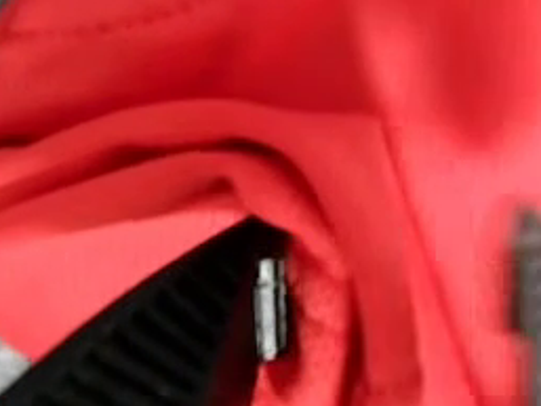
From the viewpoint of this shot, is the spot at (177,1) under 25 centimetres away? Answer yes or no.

yes

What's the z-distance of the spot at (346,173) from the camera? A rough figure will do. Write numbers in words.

twelve centimetres

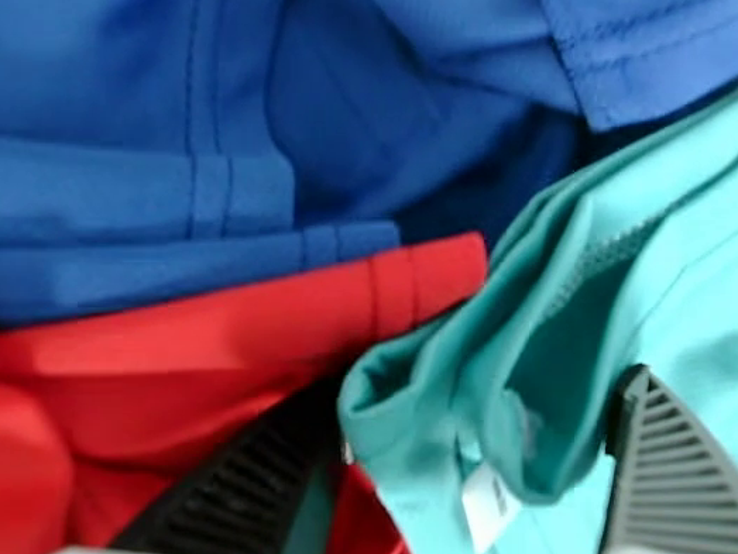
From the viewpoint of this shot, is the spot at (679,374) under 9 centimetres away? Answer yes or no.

no

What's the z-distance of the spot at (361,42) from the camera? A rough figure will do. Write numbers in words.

thirteen centimetres

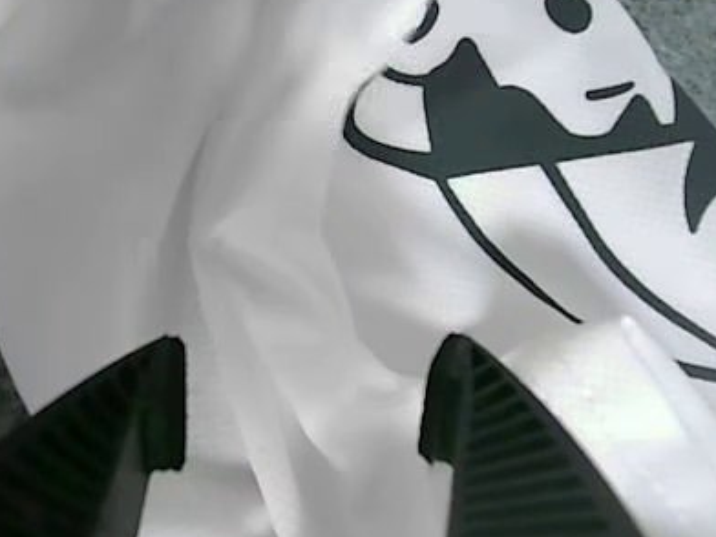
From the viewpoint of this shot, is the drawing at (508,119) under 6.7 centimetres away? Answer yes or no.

no

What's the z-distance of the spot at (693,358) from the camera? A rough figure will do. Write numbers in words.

sixteen centimetres

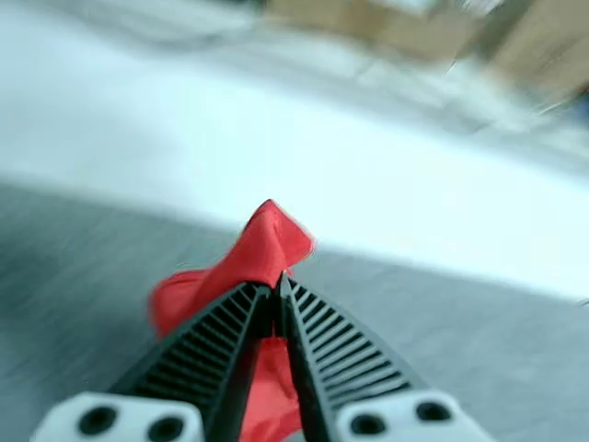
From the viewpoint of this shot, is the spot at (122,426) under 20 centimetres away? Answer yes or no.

yes

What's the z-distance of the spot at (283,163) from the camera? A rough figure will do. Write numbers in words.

forty-six centimetres

